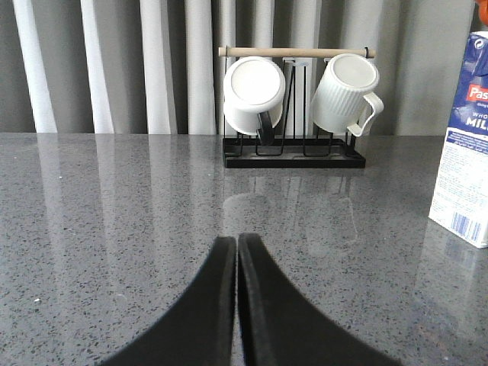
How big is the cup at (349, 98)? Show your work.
Actual size ≈ 11.4 cm
Opposite edges: (335, 132), (367, 60)
Size in pixels = √((367 − 335)² + (132 − 60)²) = 79 px
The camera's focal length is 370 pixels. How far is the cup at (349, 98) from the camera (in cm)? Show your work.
Distance from the camera = focal length × actual size ÷ size in pixels = 370 × 11.4 ÷ 79 = 53.4 cm
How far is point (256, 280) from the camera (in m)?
0.085
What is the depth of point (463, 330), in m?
0.268
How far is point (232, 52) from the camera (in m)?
0.578
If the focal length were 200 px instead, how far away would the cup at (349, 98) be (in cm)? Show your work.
Distance from the camera = focal length × actual size ÷ size in pixels = 200 × 11.4 ÷ 79 = 28.9 cm
